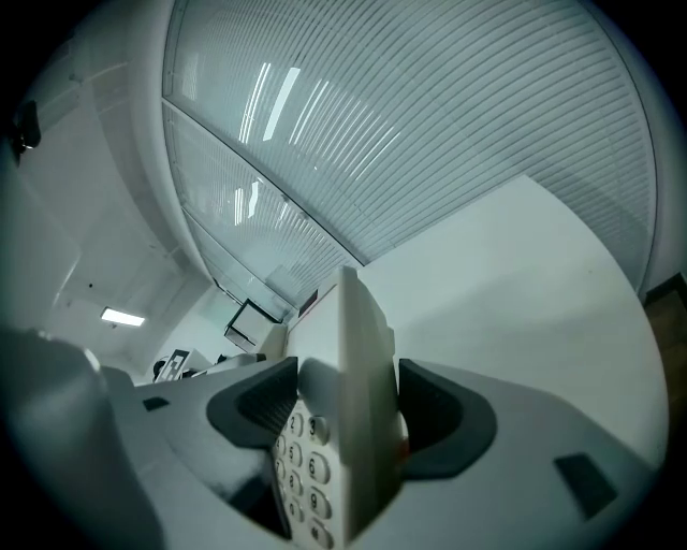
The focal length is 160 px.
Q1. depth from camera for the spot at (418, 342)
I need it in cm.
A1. 23.6 cm

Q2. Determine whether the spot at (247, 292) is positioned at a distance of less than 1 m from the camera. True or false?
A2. false

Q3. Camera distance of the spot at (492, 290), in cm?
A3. 18.3 cm

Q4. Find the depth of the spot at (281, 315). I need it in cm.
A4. 223.4 cm

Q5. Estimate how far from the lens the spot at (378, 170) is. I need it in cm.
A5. 41.8 cm

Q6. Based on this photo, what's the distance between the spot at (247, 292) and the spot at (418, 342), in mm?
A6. 2643 mm

